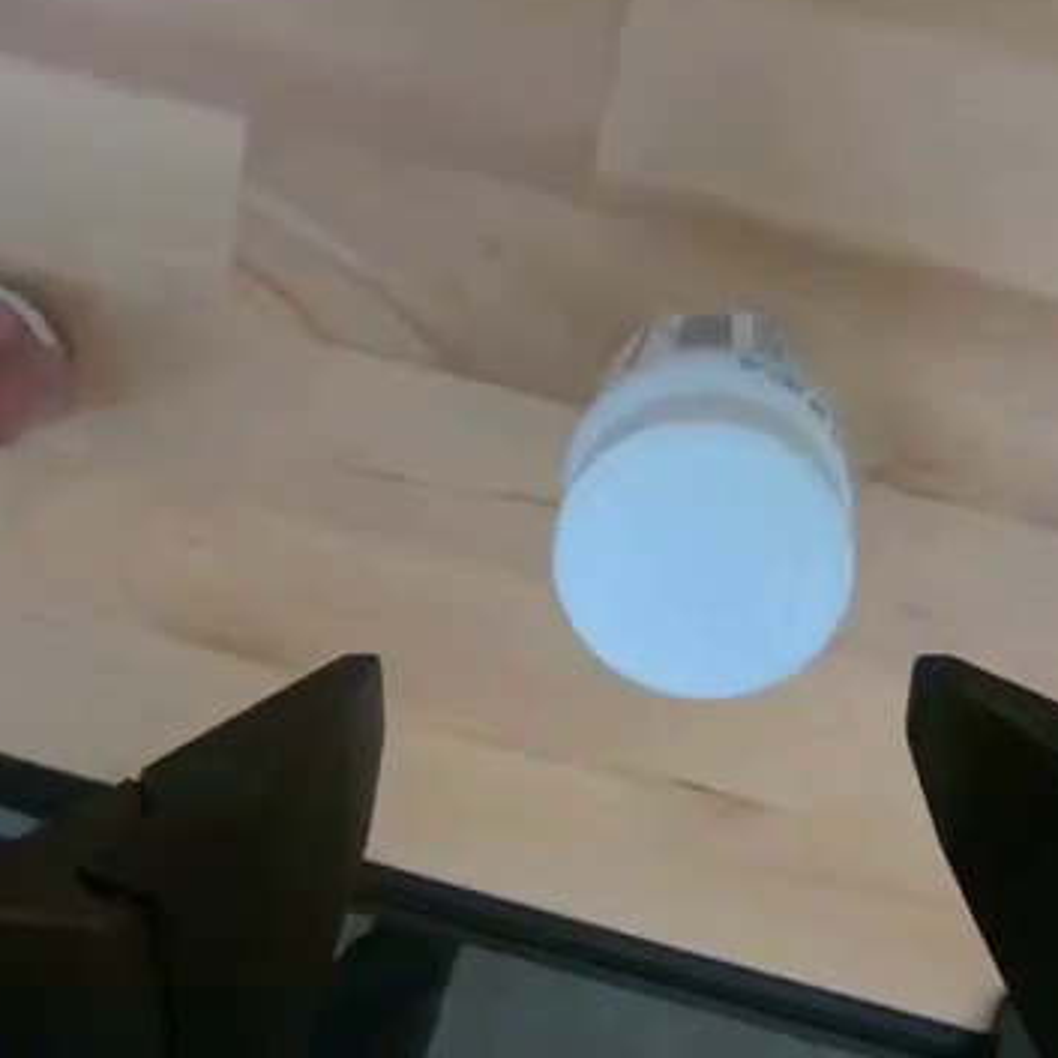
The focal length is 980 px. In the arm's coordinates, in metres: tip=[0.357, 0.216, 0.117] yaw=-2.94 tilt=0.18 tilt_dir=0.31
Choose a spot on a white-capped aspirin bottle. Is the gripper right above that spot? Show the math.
White-capped aspirin bottle: at (705, 540)
Spot straight below the gripper: (676, 567)
Offset right in the image ≈ 0.004 m
Offset up in the image ≈ 0.004 m
Image right, in the arm's axes = (cos(yaw), sin(yaw)) = (cos(-2.94), sin(-2.94)) = (-0.980, -0.200)
Image up, in the arm's axes = (-sin(yaw), cos(yaw)) = (0.200, -0.980)
Move = offset right × image right + offset up × image up = 0.004 × (-0.980, -0.200) + 0.004 × (0.200, -0.980) = (-0.003, -0.005) m
Target = tip + move = (0.357, 0.216) + (-0.003, -0.005) = (0.354, 0.211) m
Length of the move = √((-0.003)² + (-0.005)²) = 0.006 m
Lined up (within 0.02 m)? 0.006 < 0.02, so yes
